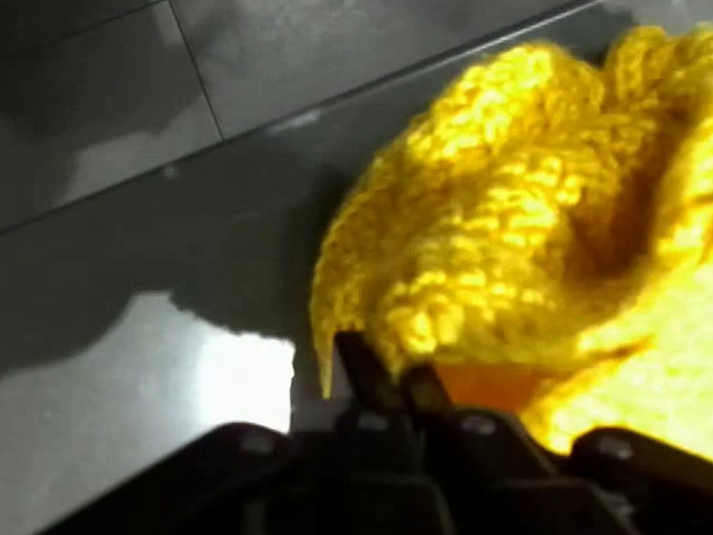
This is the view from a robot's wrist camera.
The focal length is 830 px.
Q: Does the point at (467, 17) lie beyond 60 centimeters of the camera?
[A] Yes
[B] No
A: [A] Yes
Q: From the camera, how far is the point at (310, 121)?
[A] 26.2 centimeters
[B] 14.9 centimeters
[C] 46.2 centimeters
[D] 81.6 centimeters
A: [A] 26.2 centimeters
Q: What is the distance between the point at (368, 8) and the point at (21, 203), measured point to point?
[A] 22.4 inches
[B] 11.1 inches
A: [A] 22.4 inches
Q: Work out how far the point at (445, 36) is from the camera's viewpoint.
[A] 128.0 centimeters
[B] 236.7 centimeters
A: [A] 128.0 centimeters
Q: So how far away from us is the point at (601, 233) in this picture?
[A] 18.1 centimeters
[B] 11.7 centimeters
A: [A] 18.1 centimeters
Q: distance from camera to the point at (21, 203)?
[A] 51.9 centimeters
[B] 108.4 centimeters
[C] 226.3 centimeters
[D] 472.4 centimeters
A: [B] 108.4 centimeters
